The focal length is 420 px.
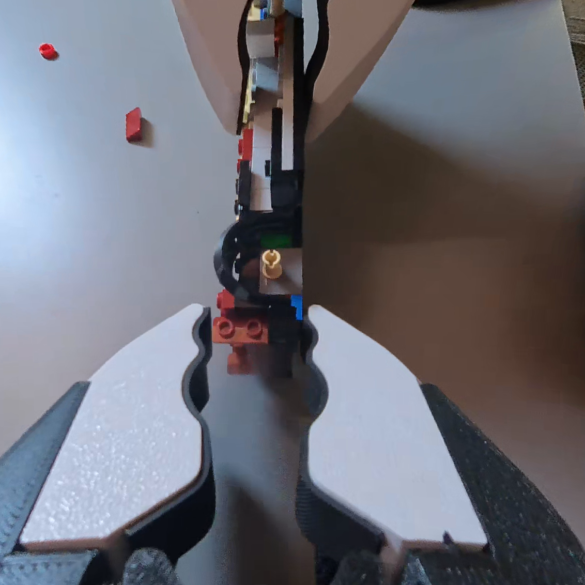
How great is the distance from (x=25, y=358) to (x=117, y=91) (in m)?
0.149

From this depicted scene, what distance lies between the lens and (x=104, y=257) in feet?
0.591

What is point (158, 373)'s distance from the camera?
92 mm

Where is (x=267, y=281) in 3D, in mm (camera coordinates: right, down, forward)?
(-8, -2, 124)

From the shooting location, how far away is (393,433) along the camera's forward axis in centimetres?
8.1

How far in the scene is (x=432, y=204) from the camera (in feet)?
0.682

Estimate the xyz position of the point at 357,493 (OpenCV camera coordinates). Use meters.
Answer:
(0.011, 0.034, 0.067)

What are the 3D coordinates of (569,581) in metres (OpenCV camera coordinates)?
(0.039, 0.041, 0.057)

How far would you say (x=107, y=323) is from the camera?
16.6 cm

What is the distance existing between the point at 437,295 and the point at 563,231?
71 mm

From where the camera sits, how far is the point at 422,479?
0.233 feet

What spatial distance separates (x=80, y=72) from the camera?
0.230 m

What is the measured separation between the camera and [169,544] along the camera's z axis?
0.065 meters

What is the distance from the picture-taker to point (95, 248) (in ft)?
0.596
